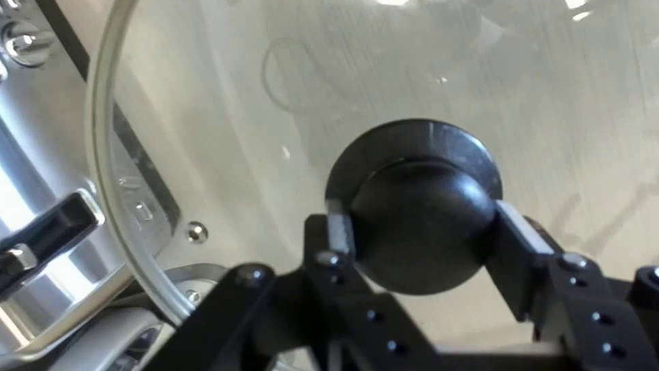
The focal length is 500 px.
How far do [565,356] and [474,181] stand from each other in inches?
2.61

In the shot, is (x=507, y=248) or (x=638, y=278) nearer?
(x=638, y=278)

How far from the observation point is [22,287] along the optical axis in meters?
0.324

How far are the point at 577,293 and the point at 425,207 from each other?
51mm

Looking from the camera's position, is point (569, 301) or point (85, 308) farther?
point (85, 308)

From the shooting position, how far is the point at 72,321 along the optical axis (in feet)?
1.141

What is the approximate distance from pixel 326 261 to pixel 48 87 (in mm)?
319

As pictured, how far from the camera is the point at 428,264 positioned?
0.511 feet

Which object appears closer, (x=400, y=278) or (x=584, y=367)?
(x=584, y=367)

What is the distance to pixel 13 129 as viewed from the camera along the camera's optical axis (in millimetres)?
331

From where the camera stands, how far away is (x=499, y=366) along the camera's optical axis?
0.309ft

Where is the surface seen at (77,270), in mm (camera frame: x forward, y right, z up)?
(356, -179, -60)

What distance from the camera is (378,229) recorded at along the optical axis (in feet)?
0.508

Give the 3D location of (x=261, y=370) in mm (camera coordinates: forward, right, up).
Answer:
(118, -16, -43)

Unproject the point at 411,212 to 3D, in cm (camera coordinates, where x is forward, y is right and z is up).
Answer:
(15.1, 2.5, -0.8)

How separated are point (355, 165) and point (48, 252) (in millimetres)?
270

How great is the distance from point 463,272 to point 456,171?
32 mm

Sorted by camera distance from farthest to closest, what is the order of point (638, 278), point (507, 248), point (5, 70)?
point (5, 70), point (507, 248), point (638, 278)

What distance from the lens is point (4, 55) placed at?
1.087 feet

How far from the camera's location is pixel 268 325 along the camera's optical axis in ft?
0.369

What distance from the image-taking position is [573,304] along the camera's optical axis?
103mm

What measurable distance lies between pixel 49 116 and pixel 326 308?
32.6 cm

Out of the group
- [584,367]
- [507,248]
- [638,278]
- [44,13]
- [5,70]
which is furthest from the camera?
[44,13]
